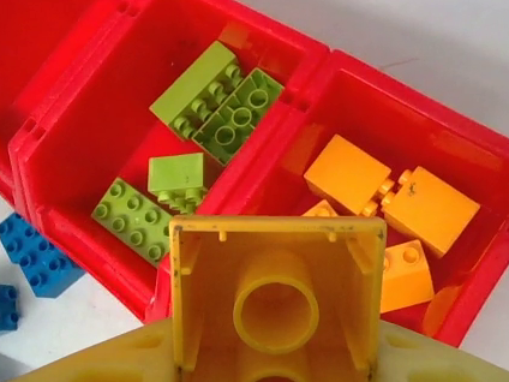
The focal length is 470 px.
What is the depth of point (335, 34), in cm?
33.2
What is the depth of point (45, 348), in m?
0.314
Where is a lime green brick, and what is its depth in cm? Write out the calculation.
Pixel: (180, 180)
Opposite edges: (161, 203), (192, 153)
Span in the image = √((192 - 161)² + (203 - 153)²) = 59 px
Physical span ≈ 3.2 cm
Distance = focal length × physical span / span in the image = 470 × 3.2 / 59 = 25.5 cm
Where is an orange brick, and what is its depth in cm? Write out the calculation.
Pixel: (426, 210)
Opposite edges: (399, 191), (461, 232)
Span in the image = √((461 - 399)² + (232 - 191)²) = 74 px
Physical span ≈ 3.8 cm
Distance = focal length × physical span / span in the image = 470 × 3.8 / 74 = 24.1 cm
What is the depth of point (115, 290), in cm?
27.6
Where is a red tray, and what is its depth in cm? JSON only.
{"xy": [39, 76], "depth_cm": 37.5}
